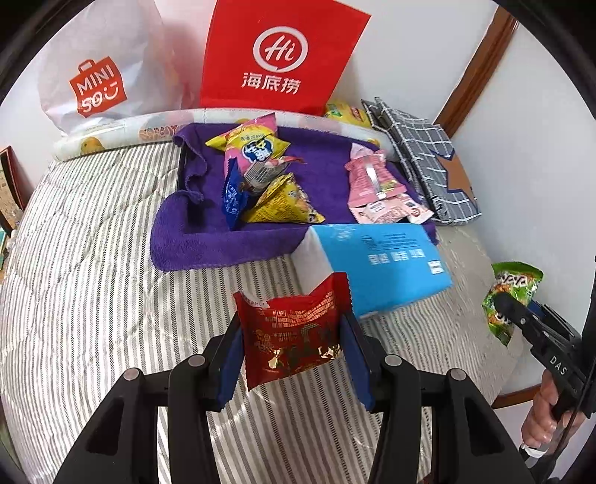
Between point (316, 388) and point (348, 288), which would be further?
point (316, 388)

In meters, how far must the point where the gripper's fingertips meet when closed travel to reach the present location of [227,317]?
0.082

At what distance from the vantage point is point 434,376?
6.5cm

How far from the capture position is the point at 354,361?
0.271 feet

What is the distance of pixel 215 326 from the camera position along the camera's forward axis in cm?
17.9

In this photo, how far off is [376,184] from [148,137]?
1.092 ft

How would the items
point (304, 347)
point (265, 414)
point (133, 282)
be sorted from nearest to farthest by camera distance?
1. point (304, 347)
2. point (265, 414)
3. point (133, 282)

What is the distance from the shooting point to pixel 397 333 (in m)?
0.225

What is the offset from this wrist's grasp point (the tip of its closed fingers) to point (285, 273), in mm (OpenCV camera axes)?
(-8, -20, 94)

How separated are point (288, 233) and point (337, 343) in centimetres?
12.0

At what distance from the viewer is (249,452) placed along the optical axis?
0.130m

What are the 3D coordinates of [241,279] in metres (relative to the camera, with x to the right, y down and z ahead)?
(-0.048, 0.019, 0.209)

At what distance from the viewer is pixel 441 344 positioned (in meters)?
0.234

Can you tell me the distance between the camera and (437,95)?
45.3 centimetres

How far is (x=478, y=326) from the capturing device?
0.273m

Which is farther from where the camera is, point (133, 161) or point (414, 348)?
point (133, 161)

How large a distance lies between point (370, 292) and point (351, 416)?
0.382 ft

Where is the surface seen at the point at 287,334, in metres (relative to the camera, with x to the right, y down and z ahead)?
(-0.003, 0.034, 0.101)

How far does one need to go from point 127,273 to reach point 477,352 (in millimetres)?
466

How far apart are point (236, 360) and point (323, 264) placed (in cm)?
11.1

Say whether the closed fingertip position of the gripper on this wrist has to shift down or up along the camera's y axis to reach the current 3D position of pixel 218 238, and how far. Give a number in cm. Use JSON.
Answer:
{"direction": "up", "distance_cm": 5.2}

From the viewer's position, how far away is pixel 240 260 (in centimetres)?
20.8

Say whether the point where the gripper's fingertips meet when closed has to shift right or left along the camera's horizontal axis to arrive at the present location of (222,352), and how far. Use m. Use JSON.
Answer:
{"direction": "left", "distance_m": 0.026}

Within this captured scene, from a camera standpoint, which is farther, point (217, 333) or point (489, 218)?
point (489, 218)

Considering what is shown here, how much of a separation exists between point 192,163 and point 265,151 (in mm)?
91

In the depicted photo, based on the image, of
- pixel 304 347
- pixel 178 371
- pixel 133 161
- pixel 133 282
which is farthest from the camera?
pixel 133 161

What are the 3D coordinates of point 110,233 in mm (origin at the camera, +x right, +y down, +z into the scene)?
(-198, -28, 187)
